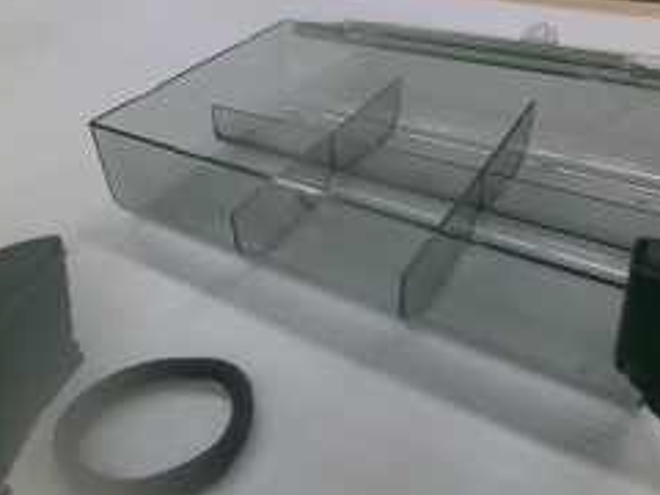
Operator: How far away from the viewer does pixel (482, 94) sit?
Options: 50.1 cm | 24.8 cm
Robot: 24.8 cm
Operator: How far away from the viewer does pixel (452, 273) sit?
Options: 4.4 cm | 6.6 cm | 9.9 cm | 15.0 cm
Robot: 15.0 cm
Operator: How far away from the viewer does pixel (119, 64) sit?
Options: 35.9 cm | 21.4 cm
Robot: 35.9 cm
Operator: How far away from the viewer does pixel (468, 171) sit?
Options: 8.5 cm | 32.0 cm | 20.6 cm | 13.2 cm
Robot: 20.6 cm
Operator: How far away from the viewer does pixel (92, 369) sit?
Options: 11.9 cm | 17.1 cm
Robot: 17.1 cm
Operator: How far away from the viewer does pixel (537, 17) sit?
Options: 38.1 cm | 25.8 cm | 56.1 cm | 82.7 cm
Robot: 38.1 cm
